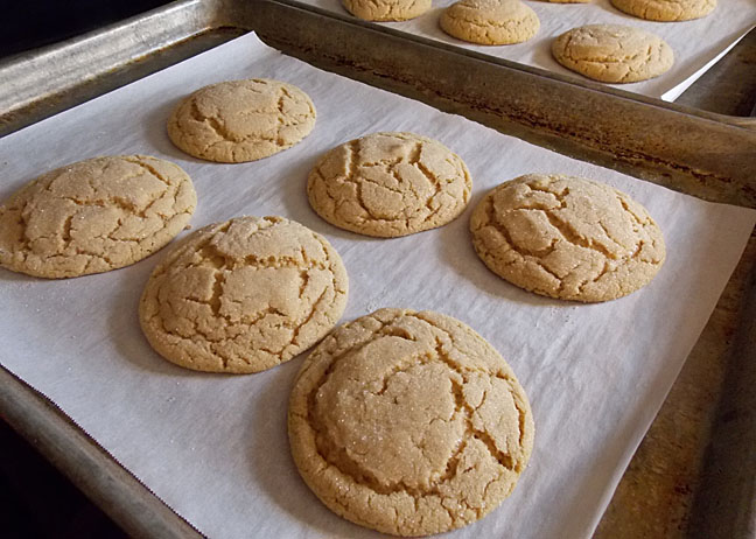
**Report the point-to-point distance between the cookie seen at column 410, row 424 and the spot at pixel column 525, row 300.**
Approximately 0.087 m

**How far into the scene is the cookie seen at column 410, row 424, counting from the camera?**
Approximately 0.279 m

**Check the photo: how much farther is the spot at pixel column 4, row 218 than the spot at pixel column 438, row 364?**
Approximately 0.060 m

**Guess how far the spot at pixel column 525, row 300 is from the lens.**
Approximately 0.339 m

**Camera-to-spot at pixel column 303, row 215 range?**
Approximately 0.378 m

